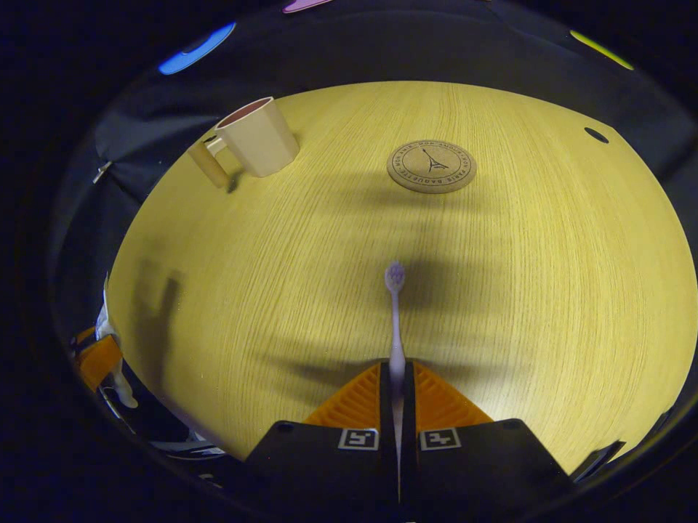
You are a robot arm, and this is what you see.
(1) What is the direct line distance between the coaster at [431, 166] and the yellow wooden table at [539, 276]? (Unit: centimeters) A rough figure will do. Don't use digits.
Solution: Sixteen centimetres.
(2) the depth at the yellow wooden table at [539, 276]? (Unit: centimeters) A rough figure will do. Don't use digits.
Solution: Fourteen centimetres.
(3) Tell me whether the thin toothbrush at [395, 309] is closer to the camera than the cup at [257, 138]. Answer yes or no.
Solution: Yes.
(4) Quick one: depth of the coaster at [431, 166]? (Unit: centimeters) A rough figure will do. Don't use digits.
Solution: Twenty-one centimetres.
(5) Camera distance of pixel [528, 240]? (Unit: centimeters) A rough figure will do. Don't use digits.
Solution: Fifteen centimetres.
